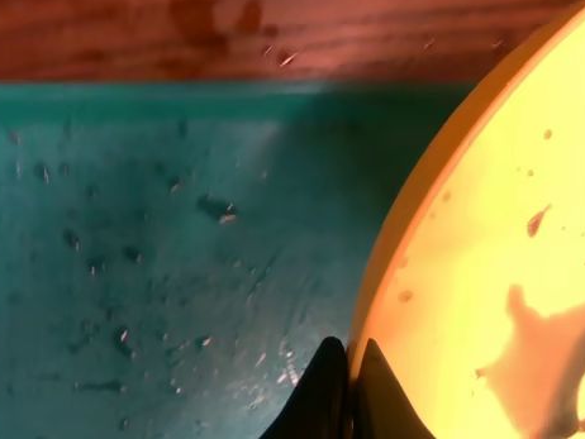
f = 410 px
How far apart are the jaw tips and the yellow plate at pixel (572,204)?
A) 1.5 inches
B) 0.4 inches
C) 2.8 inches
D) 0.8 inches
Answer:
C
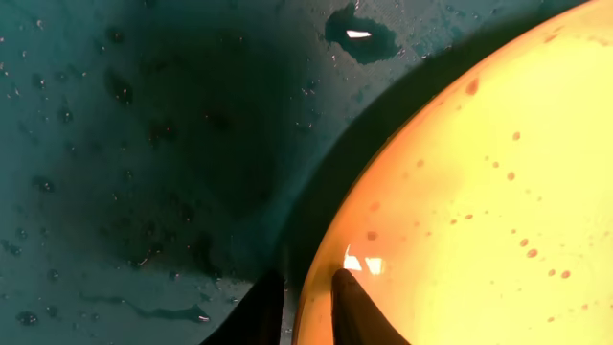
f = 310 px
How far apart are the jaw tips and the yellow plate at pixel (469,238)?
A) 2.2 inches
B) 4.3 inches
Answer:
A
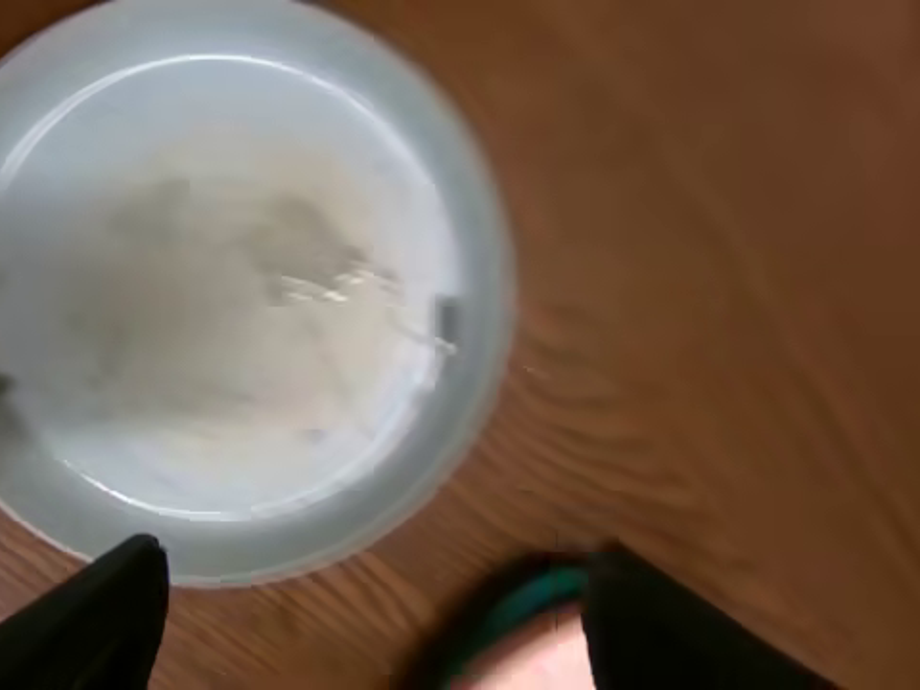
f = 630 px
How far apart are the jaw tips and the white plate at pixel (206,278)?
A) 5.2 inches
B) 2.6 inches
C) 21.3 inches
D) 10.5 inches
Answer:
A
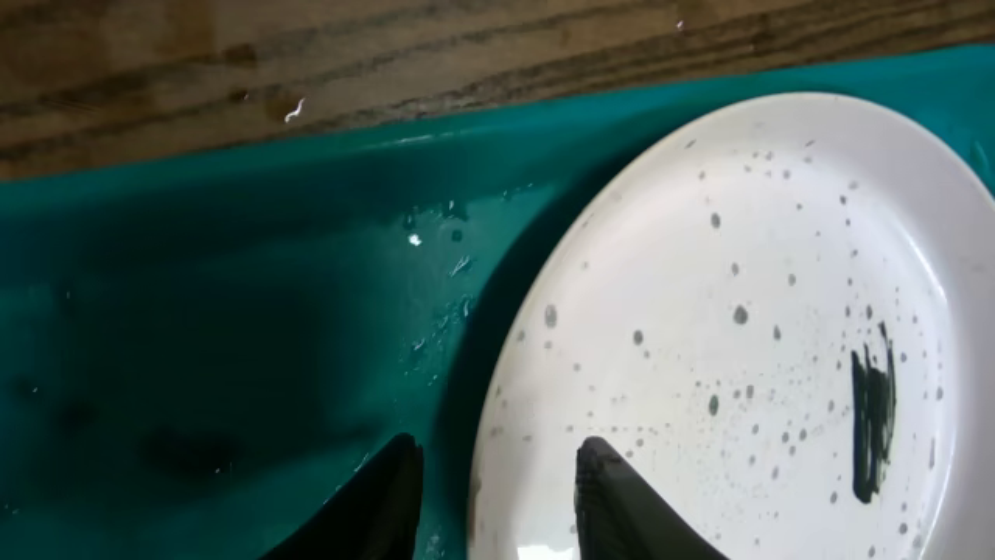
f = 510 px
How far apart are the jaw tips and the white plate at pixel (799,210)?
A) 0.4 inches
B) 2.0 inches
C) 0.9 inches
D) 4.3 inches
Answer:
D
